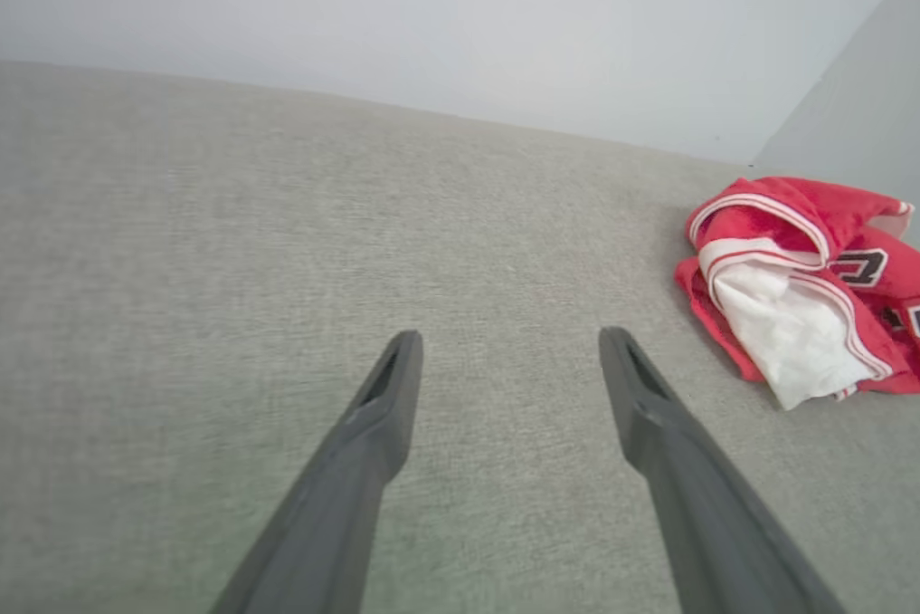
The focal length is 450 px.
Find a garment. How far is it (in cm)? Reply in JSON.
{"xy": [835, 313], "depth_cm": 23.3}
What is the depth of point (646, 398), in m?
0.080
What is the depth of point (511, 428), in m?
0.179
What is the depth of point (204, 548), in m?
0.129
